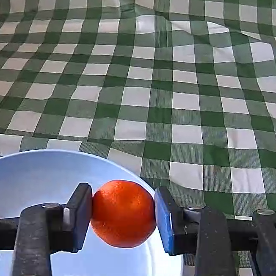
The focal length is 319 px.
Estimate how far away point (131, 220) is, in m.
0.119
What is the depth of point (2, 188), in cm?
26.3
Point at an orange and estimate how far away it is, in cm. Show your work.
Location: (123, 213)
Edge pixels: (120, 248), (127, 180)
Size in pixels = √((127 − 120)² + (248 − 180)²) = 68 px
Actual size ≈ 2.8 cm
Distance = focal length × actual size / size in pixels = 319 × 2.8 / 68 = 13.1 cm
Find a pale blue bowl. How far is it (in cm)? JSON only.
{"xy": [42, 172], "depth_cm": 27.6}
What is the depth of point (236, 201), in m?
0.272
